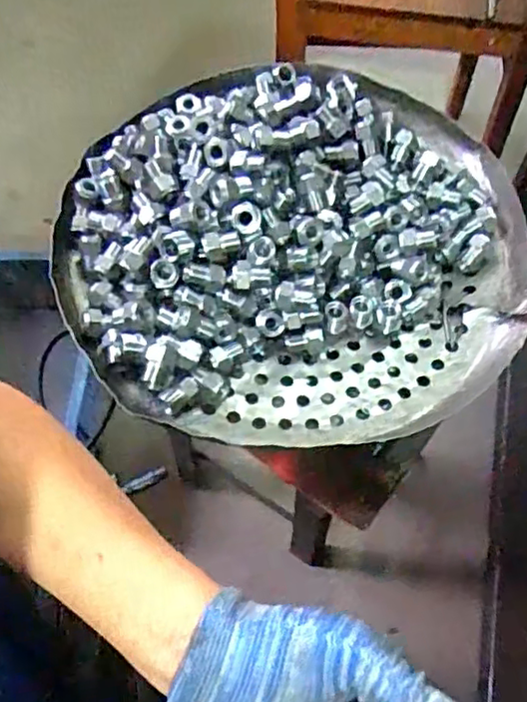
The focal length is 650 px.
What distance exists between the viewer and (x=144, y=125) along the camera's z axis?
22.69 inches

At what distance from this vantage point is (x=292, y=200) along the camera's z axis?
533 millimetres

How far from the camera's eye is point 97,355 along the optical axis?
514mm

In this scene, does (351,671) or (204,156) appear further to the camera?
(204,156)

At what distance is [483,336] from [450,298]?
0.160 ft

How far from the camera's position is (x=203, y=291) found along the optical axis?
49.8 cm

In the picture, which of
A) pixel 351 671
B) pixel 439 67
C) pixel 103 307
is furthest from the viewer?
pixel 439 67

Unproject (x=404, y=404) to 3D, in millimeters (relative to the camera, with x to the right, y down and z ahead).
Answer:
(109, 43, 493)

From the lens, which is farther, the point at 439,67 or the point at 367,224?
the point at 439,67

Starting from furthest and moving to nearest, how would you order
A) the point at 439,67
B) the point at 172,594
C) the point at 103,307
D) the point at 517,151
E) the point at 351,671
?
1. the point at 439,67
2. the point at 517,151
3. the point at 103,307
4. the point at 172,594
5. the point at 351,671

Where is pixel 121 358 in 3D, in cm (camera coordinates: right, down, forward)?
(-10.6, 0.8, 48.8)

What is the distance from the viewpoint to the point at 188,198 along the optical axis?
506 mm

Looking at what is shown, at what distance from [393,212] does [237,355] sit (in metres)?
0.180

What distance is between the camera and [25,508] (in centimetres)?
31.9

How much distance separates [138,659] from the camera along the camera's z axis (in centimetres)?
28.6

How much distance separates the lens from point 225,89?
2.024 feet

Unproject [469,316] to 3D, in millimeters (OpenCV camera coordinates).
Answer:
(171, -27, 533)

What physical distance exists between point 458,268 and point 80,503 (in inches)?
14.76

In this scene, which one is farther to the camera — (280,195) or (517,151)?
(517,151)

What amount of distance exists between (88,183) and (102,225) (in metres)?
0.044

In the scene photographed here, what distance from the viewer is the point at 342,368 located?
1.700 ft

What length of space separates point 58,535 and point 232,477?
2.053 feet

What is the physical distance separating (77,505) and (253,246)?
248 mm
